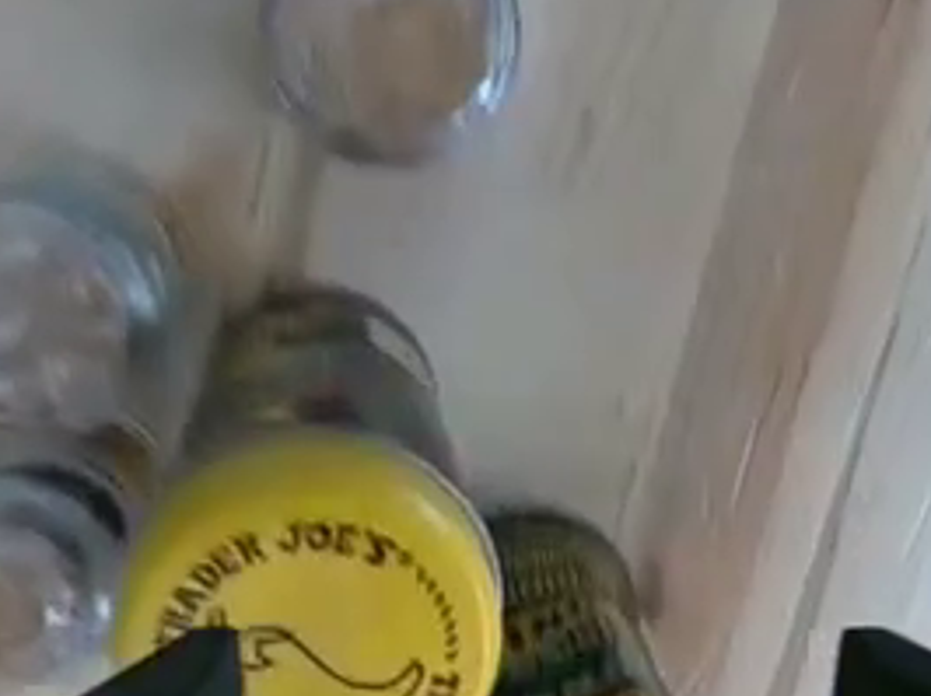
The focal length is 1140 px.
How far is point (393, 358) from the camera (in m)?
0.203
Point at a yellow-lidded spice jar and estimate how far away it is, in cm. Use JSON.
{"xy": [313, 543], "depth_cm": 13.6}
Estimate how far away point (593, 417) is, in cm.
24.8
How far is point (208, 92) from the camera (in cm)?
21.9
